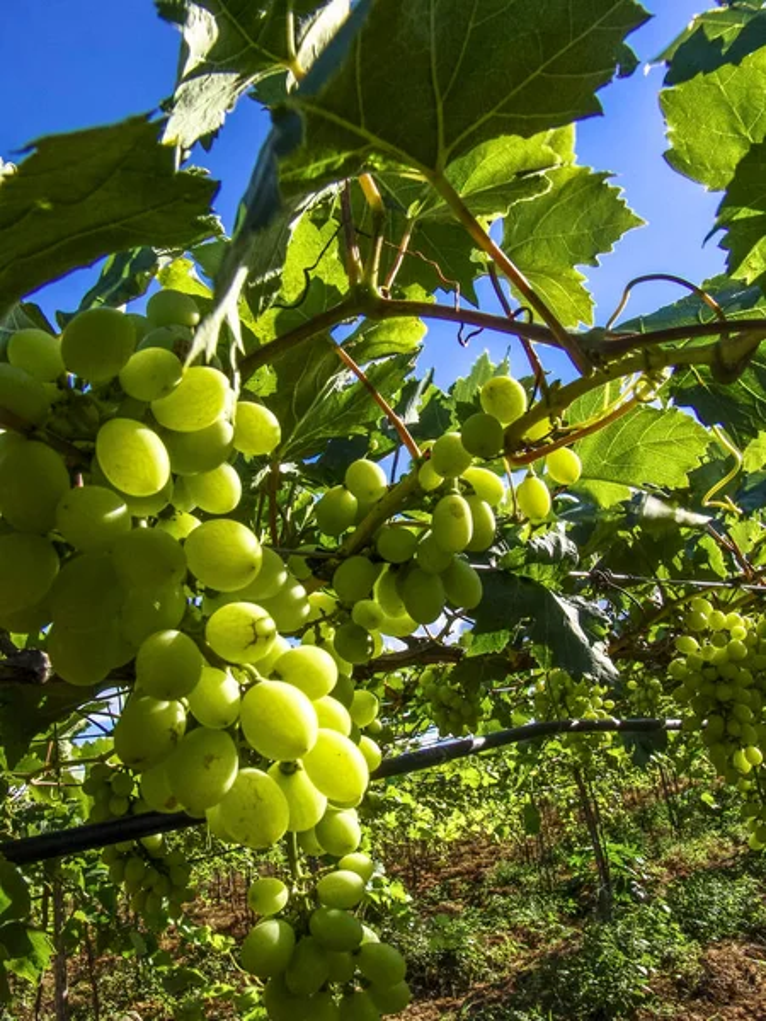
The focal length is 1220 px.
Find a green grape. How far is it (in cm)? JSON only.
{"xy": [203, 770], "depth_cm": 34.2}
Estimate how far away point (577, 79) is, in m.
0.376
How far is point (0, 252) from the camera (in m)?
0.353
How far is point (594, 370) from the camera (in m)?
0.388
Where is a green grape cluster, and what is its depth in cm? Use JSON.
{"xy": [322, 950], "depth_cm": 44.5}
